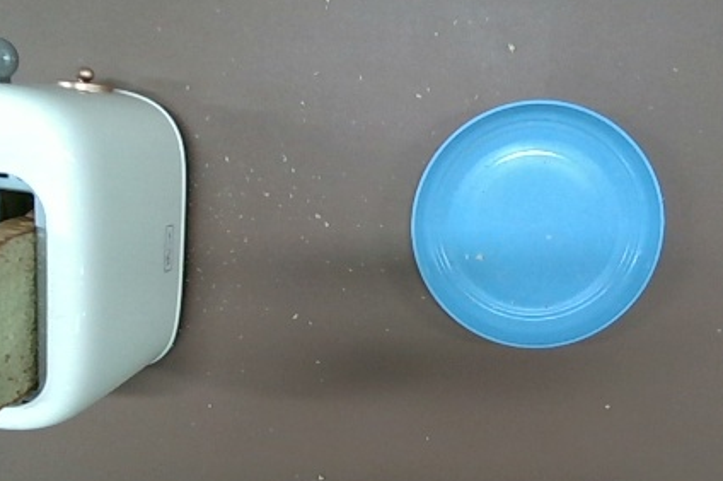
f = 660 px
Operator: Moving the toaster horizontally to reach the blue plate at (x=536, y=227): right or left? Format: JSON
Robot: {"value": "right"}
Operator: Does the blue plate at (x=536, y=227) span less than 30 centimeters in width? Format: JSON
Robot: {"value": true}
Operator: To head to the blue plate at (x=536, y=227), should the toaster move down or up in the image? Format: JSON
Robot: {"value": "down"}
